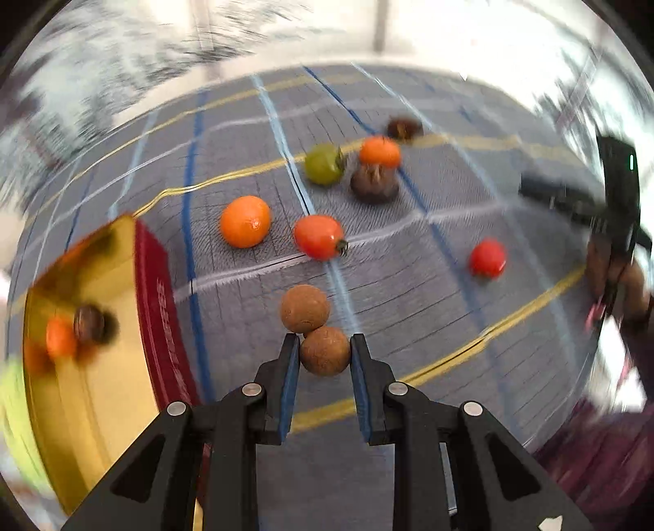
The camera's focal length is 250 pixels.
Before the grasp: does the orange fruit at (246, 218) fit within a 50 mm grip aperture? (Y/N) -> Y.
Who's farther from the camera here, the small red tomato at (319, 237) or the brown round fruit at (325, 347)? -> small red tomato
The brown round fruit at (325, 347) less wide than 10 mm? (Y/N) -> N.
is the small red tomato at (319, 237) thinner than 70 mm across
(Y/N) -> Y.
I want to know how far the orange fruit at (246, 218) is from the camera. I need it in mm. Roughly is fine. -> 167
